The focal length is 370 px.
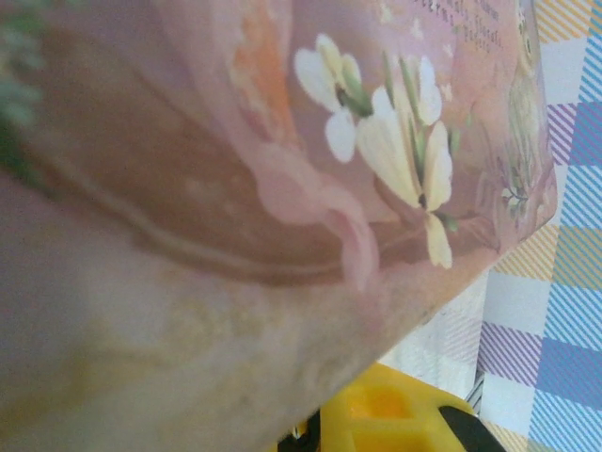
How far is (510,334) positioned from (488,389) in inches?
4.26

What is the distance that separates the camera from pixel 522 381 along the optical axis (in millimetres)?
593

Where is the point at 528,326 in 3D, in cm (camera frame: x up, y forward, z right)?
(-15.7, 58.1, 36.9)

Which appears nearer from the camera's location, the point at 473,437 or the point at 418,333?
the point at 473,437

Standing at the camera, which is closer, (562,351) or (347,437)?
(347,437)

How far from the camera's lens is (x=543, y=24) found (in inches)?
21.15

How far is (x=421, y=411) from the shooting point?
0.199ft

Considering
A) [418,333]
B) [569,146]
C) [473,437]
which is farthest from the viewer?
[569,146]

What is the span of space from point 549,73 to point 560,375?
1.486ft

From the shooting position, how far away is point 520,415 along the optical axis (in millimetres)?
599

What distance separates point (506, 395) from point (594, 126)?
43.8 centimetres

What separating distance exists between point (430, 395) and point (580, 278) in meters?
0.611

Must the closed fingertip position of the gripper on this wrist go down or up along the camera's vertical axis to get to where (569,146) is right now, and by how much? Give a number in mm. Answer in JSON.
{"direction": "up", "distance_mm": 152}

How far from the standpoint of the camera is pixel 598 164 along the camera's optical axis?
1.669 feet

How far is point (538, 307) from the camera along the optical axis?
57.0 cm

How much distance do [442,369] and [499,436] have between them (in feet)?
0.997

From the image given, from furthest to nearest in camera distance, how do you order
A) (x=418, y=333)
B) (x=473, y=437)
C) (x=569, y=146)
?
(x=569, y=146) → (x=418, y=333) → (x=473, y=437)

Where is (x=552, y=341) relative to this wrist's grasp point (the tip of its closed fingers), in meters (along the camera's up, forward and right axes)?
(-0.140, 0.468, 0.394)

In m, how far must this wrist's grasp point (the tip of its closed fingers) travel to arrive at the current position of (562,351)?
0.632

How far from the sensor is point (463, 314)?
0.483 meters

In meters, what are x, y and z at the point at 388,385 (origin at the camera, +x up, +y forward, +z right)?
(-0.030, 0.070, 0.018)

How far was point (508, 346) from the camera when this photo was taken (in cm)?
60.2

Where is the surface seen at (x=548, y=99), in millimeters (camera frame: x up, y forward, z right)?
(188, 538, 373)

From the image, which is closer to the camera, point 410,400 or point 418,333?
point 410,400

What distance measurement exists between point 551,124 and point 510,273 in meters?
0.234

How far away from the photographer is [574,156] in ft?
1.727

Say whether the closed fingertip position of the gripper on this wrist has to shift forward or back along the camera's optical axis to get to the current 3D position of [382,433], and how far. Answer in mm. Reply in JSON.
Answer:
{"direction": "back", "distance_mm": 35}
